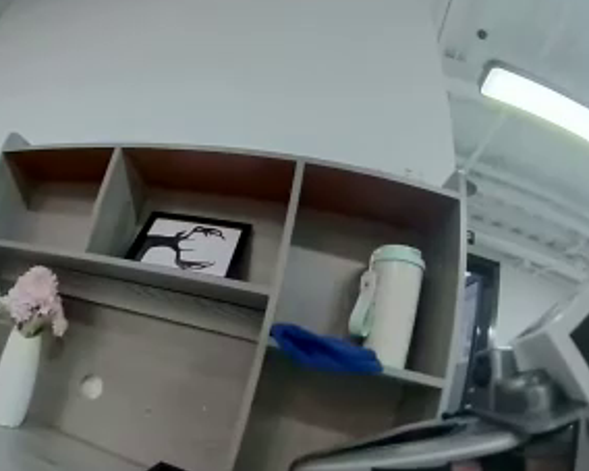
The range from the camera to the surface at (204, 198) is sixty-one centimetres.
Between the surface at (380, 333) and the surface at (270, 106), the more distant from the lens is the surface at (270, 106).
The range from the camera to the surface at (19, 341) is thirty-seven centimetres.
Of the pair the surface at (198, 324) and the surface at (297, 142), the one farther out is the surface at (297, 142).
